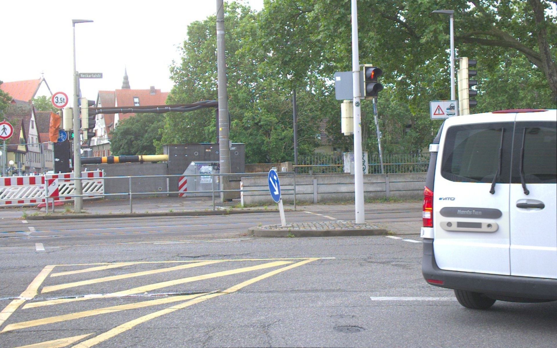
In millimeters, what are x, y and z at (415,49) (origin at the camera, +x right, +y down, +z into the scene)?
(5731, -4943, 40991)

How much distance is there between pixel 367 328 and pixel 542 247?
1.69m

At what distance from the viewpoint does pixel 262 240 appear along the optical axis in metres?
16.7

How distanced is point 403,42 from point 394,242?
21.8 meters

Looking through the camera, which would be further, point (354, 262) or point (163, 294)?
point (354, 262)

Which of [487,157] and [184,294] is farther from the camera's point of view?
[184,294]

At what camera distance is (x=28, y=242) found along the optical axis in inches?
699

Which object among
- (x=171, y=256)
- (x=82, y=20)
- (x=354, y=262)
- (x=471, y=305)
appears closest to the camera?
(x=471, y=305)

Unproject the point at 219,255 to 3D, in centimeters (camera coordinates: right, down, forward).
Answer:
(-84, 123, 1444)

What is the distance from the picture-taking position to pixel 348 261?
13459 millimetres

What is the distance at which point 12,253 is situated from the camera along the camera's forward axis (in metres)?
15.7

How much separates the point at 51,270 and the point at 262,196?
14.9m

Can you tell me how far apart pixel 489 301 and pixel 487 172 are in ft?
5.86

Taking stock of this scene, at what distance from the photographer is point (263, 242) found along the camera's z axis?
16.5 metres

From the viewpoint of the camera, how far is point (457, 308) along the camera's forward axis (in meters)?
9.09

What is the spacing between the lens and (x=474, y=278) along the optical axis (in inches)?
325

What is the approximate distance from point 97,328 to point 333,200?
65.0 ft

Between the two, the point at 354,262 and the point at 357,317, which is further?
the point at 354,262

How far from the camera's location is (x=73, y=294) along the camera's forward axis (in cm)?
1094

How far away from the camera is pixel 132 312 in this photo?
9551mm

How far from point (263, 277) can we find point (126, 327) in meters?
3.59

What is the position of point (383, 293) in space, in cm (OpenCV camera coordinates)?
(117, 134, 1093)

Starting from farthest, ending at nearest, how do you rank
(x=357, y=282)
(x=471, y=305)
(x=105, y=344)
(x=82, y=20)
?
(x=82, y=20) > (x=357, y=282) > (x=471, y=305) > (x=105, y=344)
